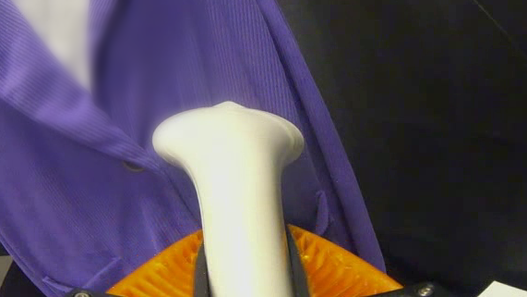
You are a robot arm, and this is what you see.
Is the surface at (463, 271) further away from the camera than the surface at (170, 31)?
Yes
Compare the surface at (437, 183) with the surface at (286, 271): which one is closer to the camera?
surface at (286, 271)
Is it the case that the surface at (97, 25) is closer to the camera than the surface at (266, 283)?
No
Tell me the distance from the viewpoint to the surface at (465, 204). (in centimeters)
56.8
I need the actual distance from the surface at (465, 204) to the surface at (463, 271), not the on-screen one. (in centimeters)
24.0
